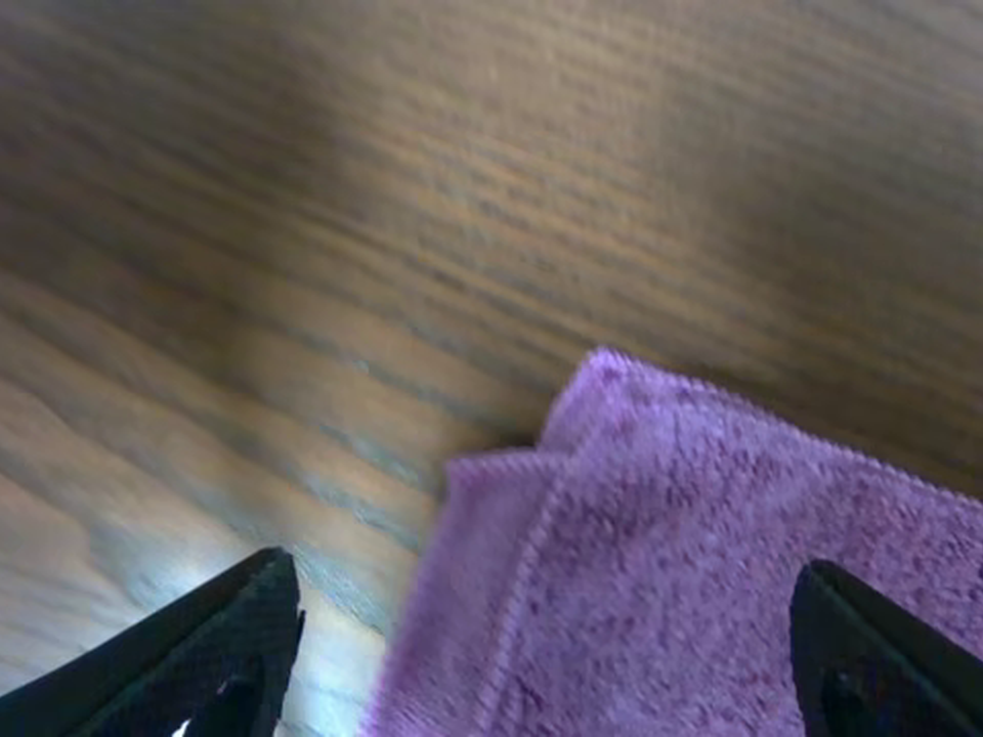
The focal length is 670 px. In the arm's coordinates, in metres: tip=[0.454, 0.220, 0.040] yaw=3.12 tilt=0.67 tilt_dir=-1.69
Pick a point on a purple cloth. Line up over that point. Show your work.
Purple cloth: pixel (627, 535)
Spot straight below the gripper: (537, 602)
Gap right in the picture ≈ 0.014 m
Gap up in the picture ≈ 0.011 m
Picture right, in the arm's axes = (cos(yaw), sin(yaw)) = (cos(3.12), sin(3.12)) = (-1.000, 0.022)
Picture up, in the arm's axes = (-sin(yaw), cos(yaw)) = (-0.022, -1.000)
Move = gap right * picture right + gap up * picture up = 0.014 * (-1.000, 0.022) + 0.011 * (-0.022, -1.000) = (-0.014, -0.011) m
New position = tip + move = (0.454, 0.220) + (-0.014, -0.011) = (0.440, 0.209) m
Length of the move = sqrt((-0.014)^2 + (-0.011)^2) = 0.018 m
Lined up before the move (within 0.02 m)? 0.018 < 0.02, so yes
